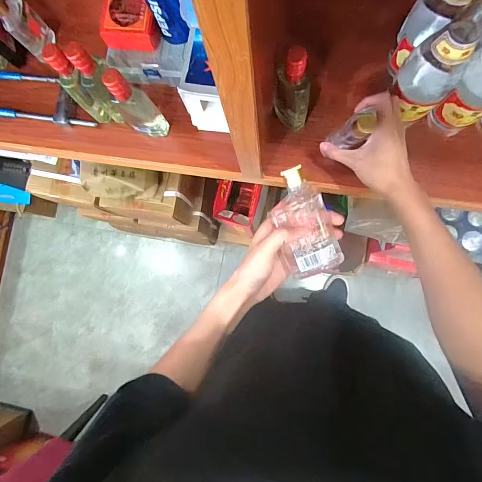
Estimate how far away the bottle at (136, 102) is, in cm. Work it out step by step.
Opposite edges: (105, 69), (162, 137)
Actual size: about 13.6 cm
Apparent size = sqrt((162 - 105)^2 + (137 - 69)^2) = 89 px
Focal length: about 330 px
Distance = focal length * actual size / apparent size = 330 * 13.6 / 89 = 50.4 cm
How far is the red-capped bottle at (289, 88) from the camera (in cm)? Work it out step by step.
Opposite edges: (297, 45), (289, 129)
Actual size: about 12.3 cm
Apparent size = sqrt((297 - 289)^2 + (129 - 45)^2) = 84 px
Distance = focal length * actual size / apparent size = 330 * 12.3 / 84 = 48.3 cm
